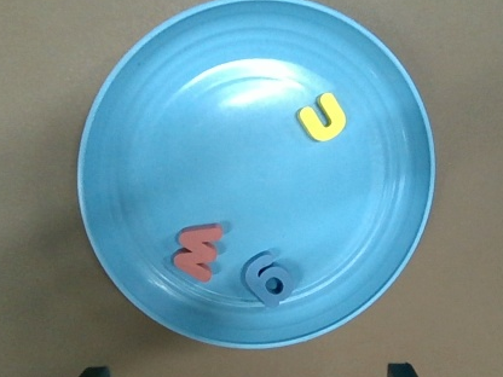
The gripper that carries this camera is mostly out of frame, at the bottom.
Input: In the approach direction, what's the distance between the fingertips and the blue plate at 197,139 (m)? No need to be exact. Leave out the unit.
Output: 0.11
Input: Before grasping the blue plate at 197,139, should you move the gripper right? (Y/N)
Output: N
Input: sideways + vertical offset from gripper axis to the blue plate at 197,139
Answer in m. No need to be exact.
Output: left 0.04 and up 0.08
